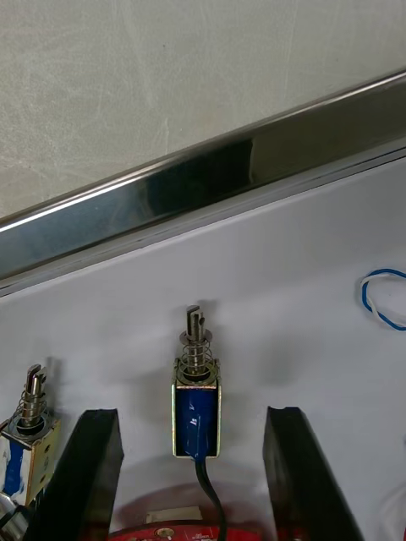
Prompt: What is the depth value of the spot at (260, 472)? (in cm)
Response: 12.8 centimetres

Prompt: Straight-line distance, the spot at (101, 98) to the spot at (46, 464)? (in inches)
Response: 4.8 inches

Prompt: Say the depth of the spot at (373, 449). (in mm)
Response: 125 millimetres

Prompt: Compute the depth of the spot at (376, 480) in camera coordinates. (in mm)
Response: 130 millimetres

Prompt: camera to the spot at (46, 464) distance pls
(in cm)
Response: 11.7 centimetres

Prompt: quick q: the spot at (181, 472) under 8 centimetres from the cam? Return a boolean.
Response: false

